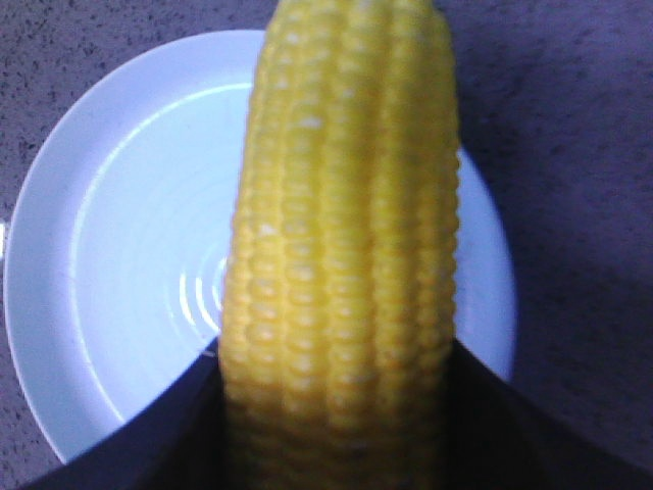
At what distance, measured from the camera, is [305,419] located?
8.2 cm

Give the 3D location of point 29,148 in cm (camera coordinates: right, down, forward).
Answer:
(-12.6, -3.6, 21.8)

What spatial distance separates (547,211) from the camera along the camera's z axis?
0.178 meters

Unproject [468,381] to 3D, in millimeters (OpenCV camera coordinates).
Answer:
(26, 26, 89)

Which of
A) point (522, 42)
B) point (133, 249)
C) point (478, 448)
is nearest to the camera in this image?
point (478, 448)

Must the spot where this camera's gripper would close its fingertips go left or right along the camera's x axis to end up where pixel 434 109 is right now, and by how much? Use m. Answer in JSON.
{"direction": "right", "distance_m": 0.017}

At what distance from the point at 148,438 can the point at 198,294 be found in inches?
5.01

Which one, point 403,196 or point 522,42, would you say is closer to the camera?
point 403,196

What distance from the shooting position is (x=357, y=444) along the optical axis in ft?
0.267

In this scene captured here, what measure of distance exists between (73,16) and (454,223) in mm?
199

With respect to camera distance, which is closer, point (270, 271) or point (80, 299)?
point (270, 271)

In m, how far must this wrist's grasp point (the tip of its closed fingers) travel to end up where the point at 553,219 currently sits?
0.106

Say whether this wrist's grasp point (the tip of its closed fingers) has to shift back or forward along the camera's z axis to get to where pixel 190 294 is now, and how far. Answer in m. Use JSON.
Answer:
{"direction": "forward", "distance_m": 0.083}

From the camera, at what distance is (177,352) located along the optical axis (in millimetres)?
200

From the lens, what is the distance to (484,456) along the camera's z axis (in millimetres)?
78

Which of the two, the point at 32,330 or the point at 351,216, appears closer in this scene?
the point at 351,216

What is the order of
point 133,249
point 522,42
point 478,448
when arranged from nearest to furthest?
point 478,448 → point 522,42 → point 133,249

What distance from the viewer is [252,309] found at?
0.286ft

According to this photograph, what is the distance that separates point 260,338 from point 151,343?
133 millimetres

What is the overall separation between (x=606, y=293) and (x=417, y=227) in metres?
0.121

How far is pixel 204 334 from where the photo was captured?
0.651ft

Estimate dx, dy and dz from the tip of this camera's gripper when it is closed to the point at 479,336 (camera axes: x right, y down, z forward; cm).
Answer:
(4.8, 0.2, 4.9)

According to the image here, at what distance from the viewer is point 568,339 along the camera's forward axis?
0.576ft

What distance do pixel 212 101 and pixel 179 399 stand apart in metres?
0.138

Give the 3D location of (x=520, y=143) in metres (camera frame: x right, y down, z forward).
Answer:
(0.070, -0.032, 0.180)

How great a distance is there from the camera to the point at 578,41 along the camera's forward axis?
0.582 feet

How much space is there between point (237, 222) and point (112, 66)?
154 mm
